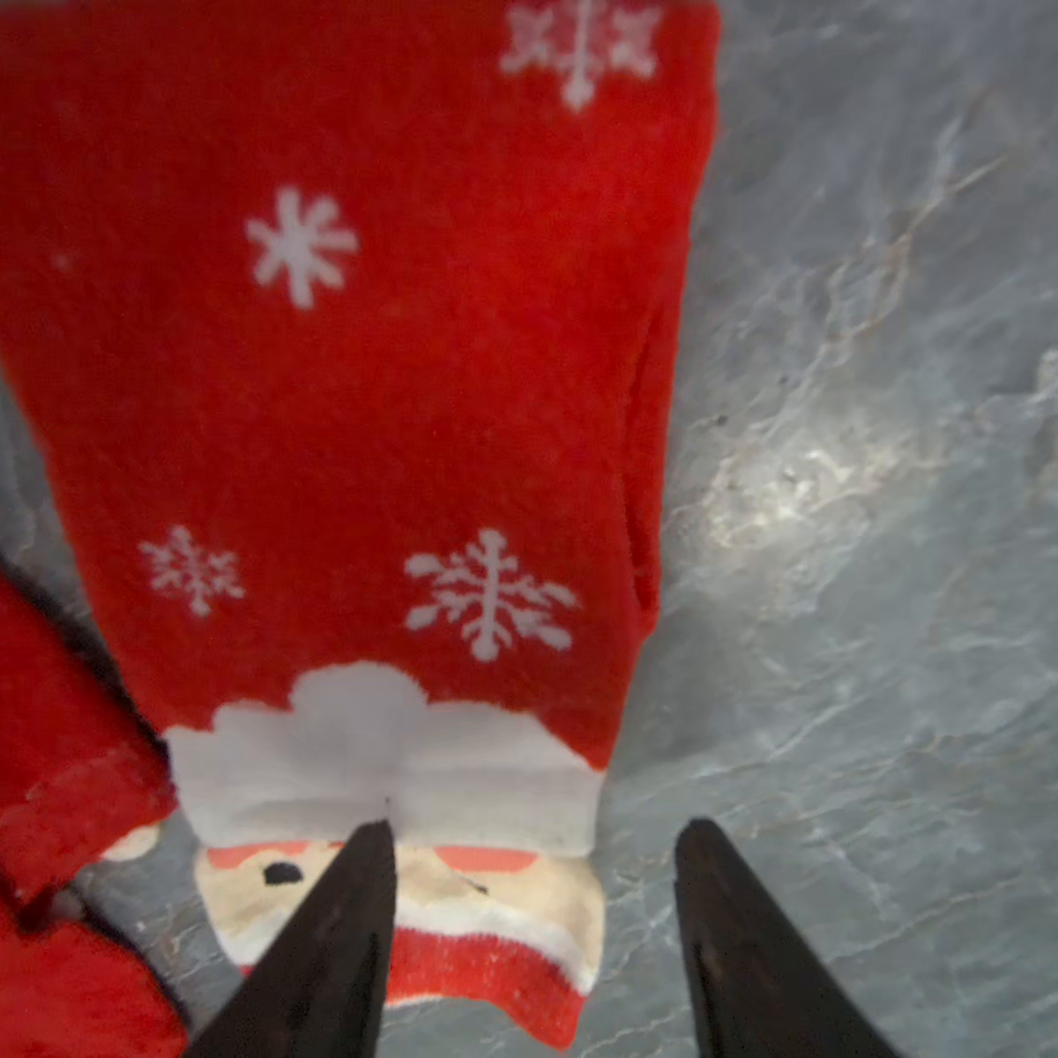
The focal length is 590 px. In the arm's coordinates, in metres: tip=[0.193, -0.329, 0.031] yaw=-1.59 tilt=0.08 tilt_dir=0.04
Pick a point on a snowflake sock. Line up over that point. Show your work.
Snowflake sock: pixel (324, 262)
Where the gripper would land: (524, 831)
Error right in the image ≈ -0.022 m
Error up in the image ≈ 0.083 m
Image right, in the arm's axes = (cos(yaw), sin(yaw)) = (cos(-1.59), sin(-1.59)) = (-0.019, -1.000)
Image up, in the arm's axes = (-sin(yaw), cos(yaw)) = (1.000, -0.019)
Move = error right × image right + error up × image up = -0.022 × (-0.019, -1.000) + 0.083 × (1.000, -0.019) = (0.083, 0.020) m
Target = tip + move = (0.193, -0.329) + (0.083, 0.020) = (0.276, -0.309) m
Length of the move = √(0.083² + 0.020²) = 0.085 m
Lined up before moving (within 0.02 m)? 0.085 ≥ 0.02, so no
